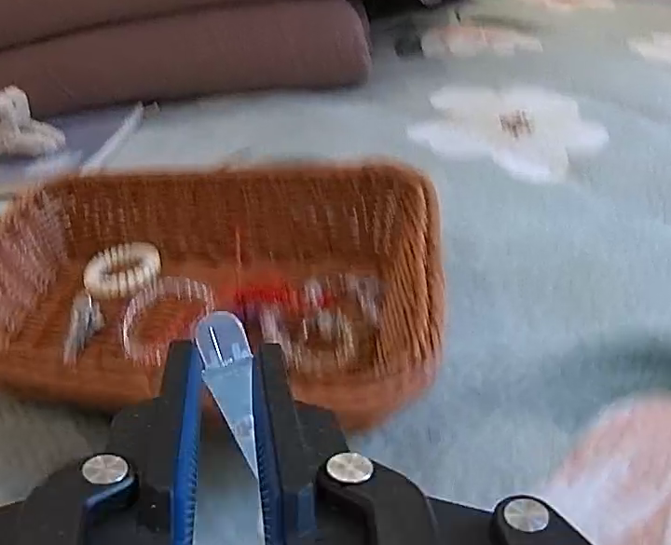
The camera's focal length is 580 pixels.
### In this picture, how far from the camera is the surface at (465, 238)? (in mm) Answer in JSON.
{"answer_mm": 396}

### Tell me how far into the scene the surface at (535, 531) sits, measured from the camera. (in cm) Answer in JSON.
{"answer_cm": 7.1}

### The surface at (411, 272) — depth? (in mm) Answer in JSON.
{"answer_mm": 293}

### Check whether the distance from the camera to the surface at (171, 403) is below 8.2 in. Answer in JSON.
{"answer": true}

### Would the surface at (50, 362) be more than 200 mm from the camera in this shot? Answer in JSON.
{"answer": true}

